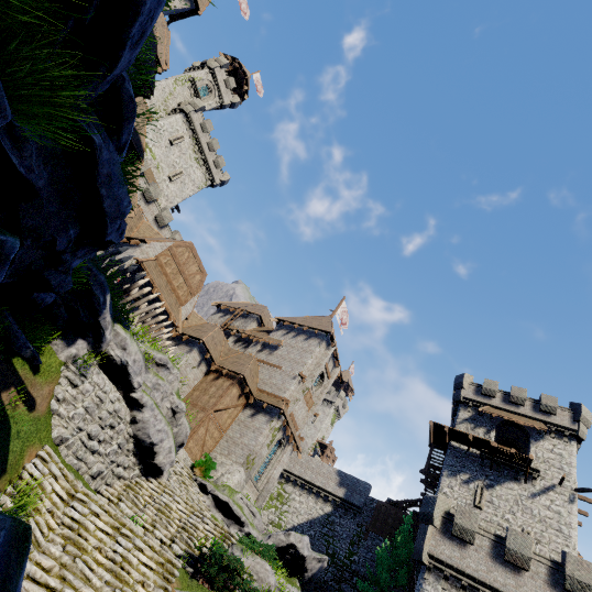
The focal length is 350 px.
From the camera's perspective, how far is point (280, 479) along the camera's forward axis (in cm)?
4187

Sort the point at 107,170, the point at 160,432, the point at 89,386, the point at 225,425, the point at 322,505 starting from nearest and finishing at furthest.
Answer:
the point at 107,170
the point at 89,386
the point at 160,432
the point at 225,425
the point at 322,505

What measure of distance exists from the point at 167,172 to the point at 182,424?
3742cm

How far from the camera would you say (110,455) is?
1451 centimetres

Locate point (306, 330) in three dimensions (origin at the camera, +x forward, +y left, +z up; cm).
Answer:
(3610, -115, -351)

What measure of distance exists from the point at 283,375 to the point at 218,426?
707 centimetres

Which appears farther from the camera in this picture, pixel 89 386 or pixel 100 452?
pixel 100 452

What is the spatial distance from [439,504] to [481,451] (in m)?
10.0

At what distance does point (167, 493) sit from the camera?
16629 mm

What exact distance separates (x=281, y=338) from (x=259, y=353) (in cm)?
270

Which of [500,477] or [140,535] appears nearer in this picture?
[140,535]

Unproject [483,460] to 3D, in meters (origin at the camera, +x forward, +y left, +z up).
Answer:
(30.55, -16.61, -14.51)

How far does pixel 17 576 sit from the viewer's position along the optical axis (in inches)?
175

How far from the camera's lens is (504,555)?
2079cm

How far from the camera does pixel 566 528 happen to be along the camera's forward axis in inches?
1012

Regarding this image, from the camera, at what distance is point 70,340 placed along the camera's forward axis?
40.3 ft

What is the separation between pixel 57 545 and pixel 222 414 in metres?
19.0

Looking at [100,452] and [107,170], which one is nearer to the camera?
[107,170]

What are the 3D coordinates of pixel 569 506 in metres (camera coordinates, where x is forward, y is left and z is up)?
(26.64, -21.33, -16.40)

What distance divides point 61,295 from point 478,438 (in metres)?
32.6

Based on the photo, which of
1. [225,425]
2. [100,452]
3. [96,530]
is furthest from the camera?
[225,425]

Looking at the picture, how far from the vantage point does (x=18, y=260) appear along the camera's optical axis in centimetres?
682

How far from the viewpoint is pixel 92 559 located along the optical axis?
9979 millimetres
